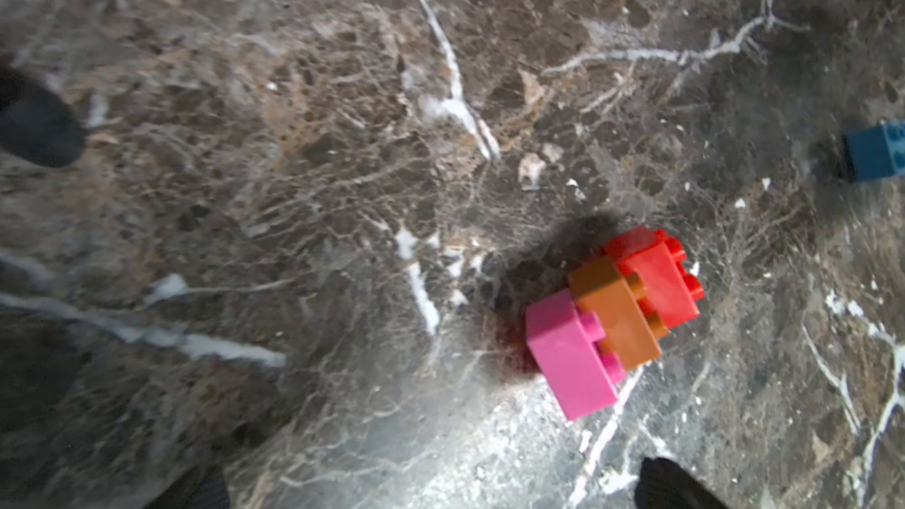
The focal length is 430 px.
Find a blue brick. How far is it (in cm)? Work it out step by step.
Position in the image: (880, 149)
Endpoints: (880, 124), (889, 176)
Size in pixels = √((889 - 880)² + (176 - 124)²) = 53 px
Physical size ≈ 3.1 cm
Distance from the camera = focal length × physical size / size in pixels = 430 × 3.1 / 53 = 25.2 cm
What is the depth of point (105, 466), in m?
0.123
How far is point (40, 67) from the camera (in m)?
0.130
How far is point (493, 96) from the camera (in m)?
0.189
